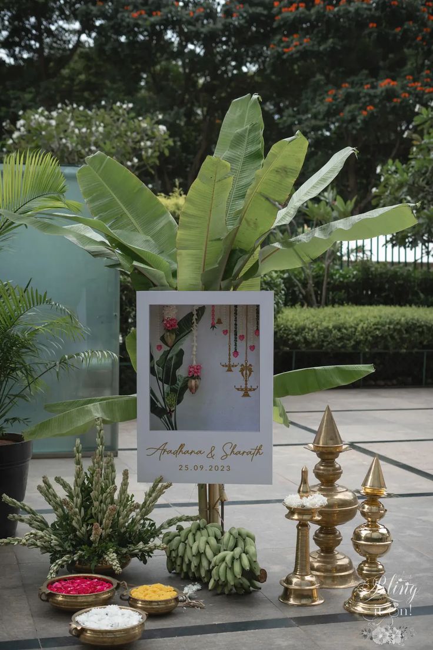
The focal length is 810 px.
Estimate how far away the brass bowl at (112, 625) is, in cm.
303.9
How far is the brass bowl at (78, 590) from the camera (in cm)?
339.8
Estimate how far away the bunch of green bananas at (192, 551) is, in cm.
384.8
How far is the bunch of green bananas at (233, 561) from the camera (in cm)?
367.8
